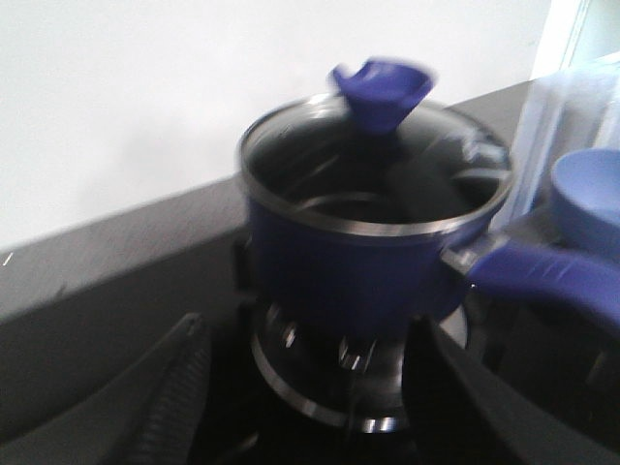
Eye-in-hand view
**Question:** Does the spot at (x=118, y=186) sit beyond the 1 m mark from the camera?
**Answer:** no

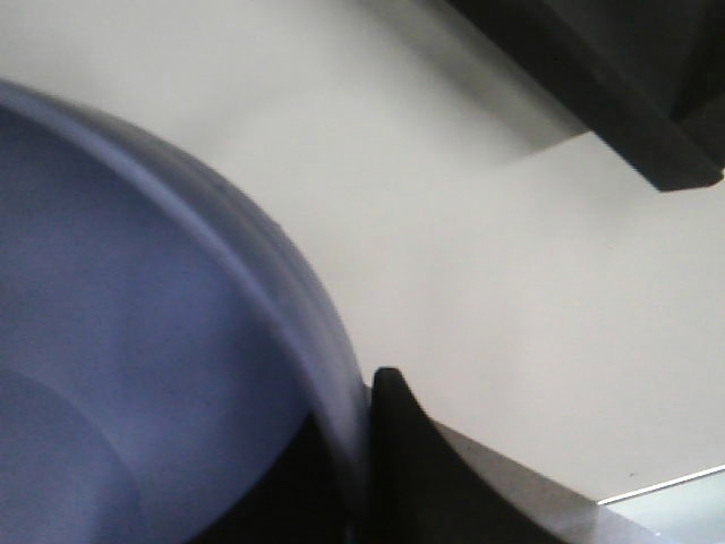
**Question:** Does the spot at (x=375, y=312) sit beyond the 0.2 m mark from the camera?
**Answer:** yes

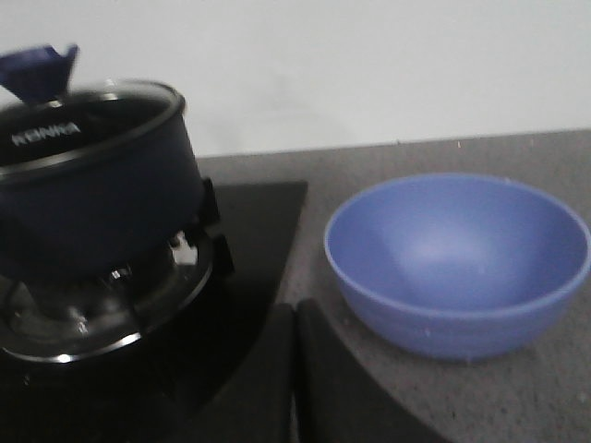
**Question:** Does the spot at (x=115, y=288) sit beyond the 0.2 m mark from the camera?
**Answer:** yes

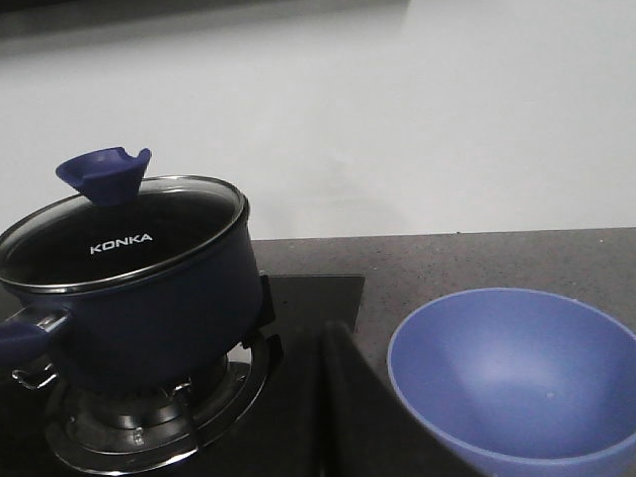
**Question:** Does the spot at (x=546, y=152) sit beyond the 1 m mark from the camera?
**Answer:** no

